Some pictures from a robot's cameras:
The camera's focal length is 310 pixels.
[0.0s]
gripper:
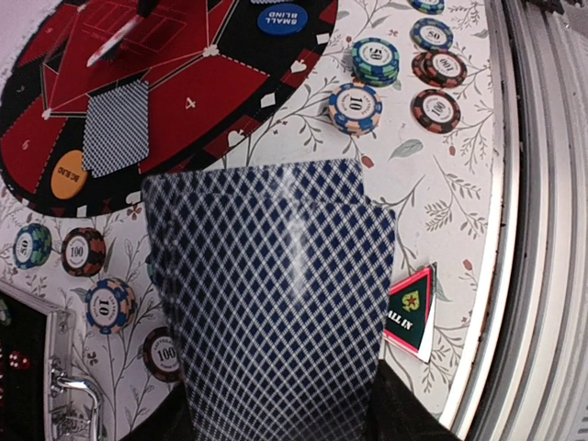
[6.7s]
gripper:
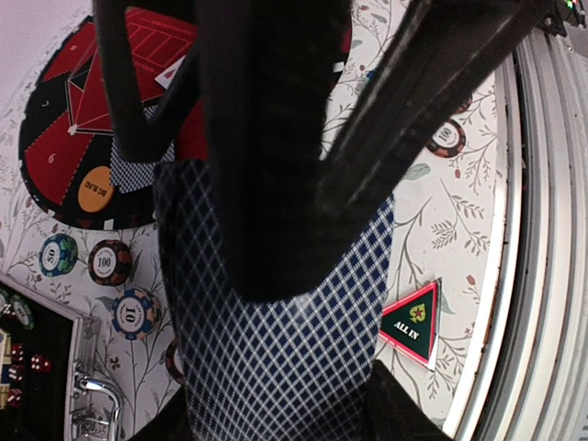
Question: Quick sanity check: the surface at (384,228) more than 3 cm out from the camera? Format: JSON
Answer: {"answer": true}

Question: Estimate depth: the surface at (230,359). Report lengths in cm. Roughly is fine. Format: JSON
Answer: {"answer_cm": 7}

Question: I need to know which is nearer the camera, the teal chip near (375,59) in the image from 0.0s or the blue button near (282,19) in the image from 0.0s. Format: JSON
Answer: {"answer": "teal chip"}

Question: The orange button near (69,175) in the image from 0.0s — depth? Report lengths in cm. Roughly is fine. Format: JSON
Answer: {"answer_cm": 24}

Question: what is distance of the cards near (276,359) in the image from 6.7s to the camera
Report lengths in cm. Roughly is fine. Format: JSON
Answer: {"answer_cm": 7}

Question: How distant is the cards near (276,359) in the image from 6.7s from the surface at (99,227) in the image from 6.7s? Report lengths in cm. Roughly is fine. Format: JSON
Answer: {"answer_cm": 26}

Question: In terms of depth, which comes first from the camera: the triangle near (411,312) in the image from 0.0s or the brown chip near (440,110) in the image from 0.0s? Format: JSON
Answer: {"answer": "triangle"}

